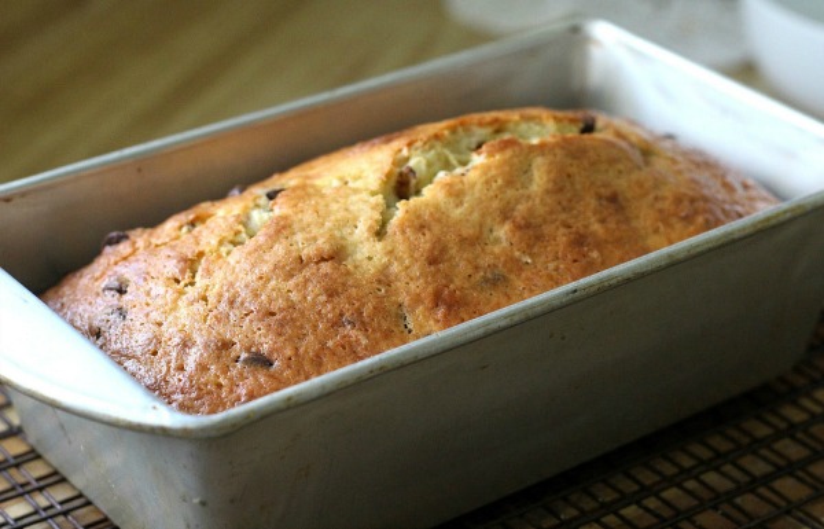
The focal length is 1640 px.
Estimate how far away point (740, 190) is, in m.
0.495
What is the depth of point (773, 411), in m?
0.477
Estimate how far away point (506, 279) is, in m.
0.442
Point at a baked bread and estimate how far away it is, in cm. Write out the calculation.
Location: (389, 246)
Edges: (81, 329), (757, 186)
Apparent size = √((757 − 81)² + (329 − 186)²) = 691 px
Physical size ≈ 19.0 cm
Distance = focal length × physical size ÷ apparent size = 1640 × 19.0 ÷ 691 = 45.1 cm
